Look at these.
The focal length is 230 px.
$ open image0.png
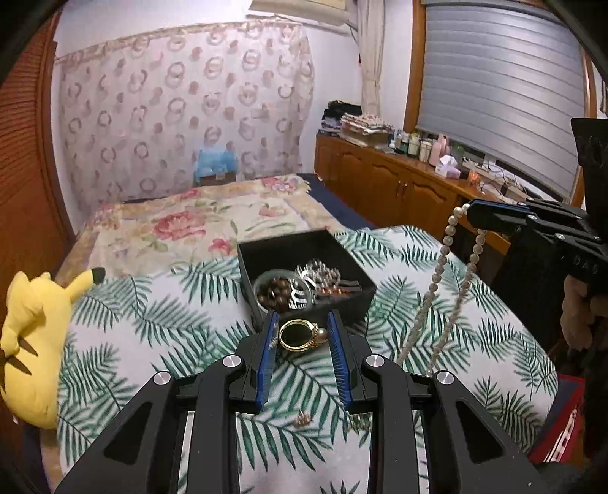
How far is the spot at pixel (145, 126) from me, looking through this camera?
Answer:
I'd say 4.4 ft.
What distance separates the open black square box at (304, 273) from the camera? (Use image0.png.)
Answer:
The camera is 1.0 ft from the open black square box at (304, 273).
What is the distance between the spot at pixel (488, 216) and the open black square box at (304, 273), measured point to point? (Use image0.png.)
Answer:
Straight line: 0.7 ft.
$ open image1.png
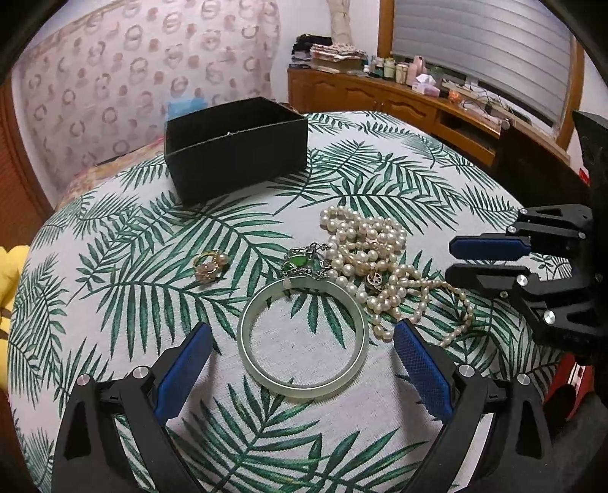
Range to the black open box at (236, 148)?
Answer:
I'd say 0.6 ft.
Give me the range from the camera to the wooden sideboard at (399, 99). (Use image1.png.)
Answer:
It's about 3.4 ft away.
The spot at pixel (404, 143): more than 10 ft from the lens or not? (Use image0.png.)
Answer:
no
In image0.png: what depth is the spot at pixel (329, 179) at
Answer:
7.0 ft from the camera.
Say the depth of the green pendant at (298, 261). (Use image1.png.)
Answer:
It's about 0.5 ft away.
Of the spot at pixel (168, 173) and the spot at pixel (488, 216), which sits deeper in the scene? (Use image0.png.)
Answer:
That would be the spot at pixel (168, 173).
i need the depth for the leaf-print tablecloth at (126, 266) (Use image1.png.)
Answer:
0.5 ft.
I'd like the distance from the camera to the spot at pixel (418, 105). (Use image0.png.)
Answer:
The depth is 4.8 ft.
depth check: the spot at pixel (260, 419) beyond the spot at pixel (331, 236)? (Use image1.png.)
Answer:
no
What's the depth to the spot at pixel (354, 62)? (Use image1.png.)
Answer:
The camera is 4.1 ft from the spot at pixel (354, 62).
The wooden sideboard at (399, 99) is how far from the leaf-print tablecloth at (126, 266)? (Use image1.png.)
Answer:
About 4.8 ft.
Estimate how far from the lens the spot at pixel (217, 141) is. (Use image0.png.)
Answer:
I'd say 5.7 ft.
